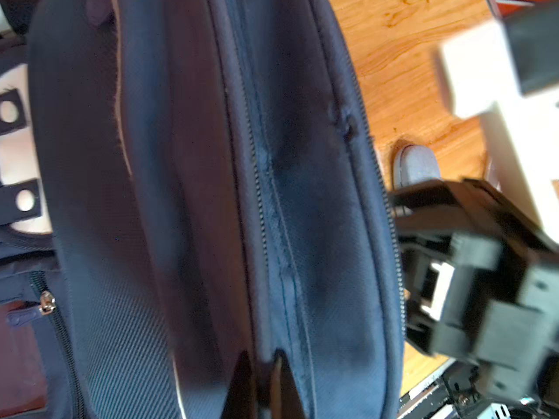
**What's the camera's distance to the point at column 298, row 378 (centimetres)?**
9.6 centimetres

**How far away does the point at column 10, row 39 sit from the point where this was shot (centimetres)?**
21.4 centimetres

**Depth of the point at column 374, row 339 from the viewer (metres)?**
0.093 metres

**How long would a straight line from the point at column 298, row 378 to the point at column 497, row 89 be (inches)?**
4.9 inches

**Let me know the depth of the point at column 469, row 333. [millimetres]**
134 millimetres

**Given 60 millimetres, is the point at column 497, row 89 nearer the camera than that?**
no

